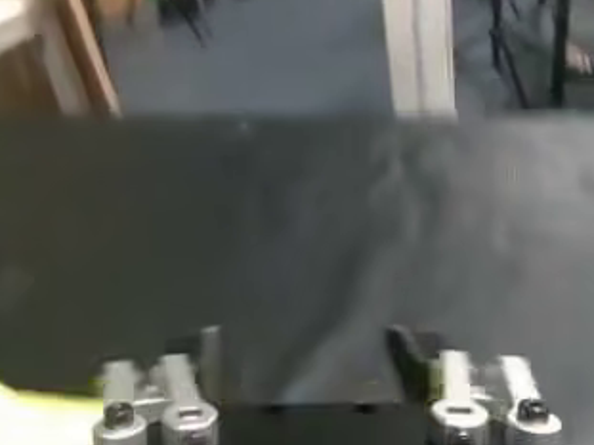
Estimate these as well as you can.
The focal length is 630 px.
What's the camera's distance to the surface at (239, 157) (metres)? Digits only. 0.486
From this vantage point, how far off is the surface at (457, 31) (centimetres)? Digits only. 286.4
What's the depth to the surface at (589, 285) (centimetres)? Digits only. 32.5
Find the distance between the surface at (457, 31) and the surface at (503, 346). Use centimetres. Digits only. 279.9
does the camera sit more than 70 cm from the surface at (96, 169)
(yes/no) no
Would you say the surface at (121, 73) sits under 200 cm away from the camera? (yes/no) no
